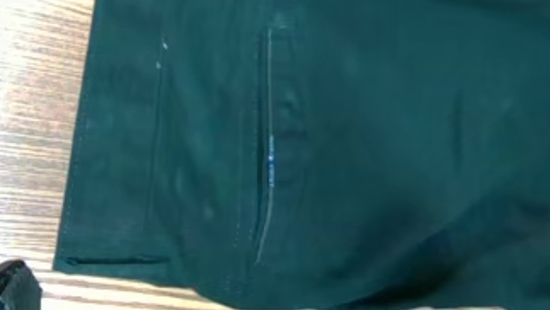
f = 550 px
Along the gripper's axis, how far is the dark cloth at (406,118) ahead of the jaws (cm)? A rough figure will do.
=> 21
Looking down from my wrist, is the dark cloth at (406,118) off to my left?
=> no
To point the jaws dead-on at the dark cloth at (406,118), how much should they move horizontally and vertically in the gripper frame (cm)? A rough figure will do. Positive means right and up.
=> 6, -8
